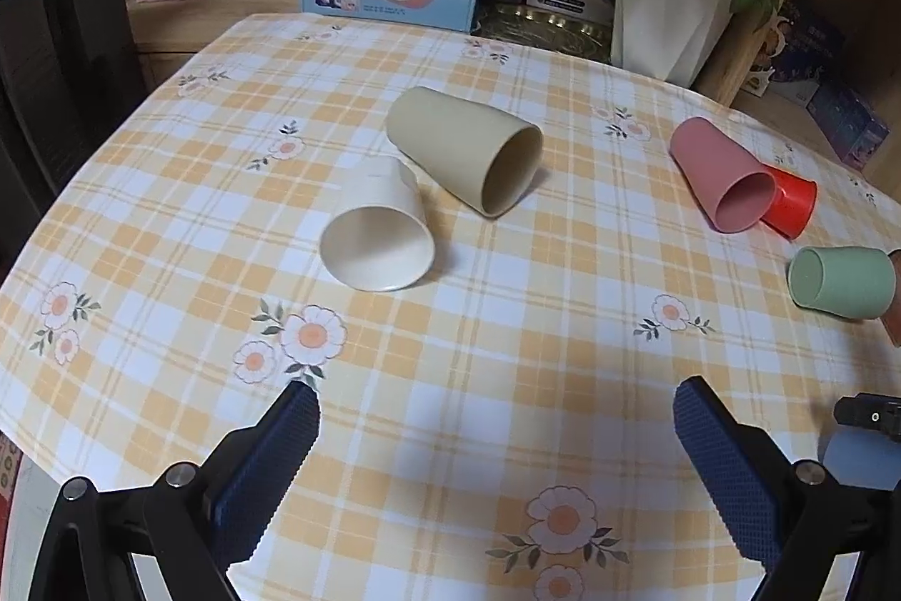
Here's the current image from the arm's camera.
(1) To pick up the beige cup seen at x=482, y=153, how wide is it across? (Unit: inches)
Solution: 2.5
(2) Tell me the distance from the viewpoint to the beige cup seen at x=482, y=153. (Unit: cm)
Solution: 27.0
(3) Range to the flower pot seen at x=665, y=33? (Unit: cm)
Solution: 46.4
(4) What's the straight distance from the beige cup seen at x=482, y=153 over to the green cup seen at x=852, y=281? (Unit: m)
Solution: 0.331
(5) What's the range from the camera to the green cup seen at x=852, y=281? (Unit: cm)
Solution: 28.9
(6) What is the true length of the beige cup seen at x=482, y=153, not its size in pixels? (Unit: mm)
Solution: 120
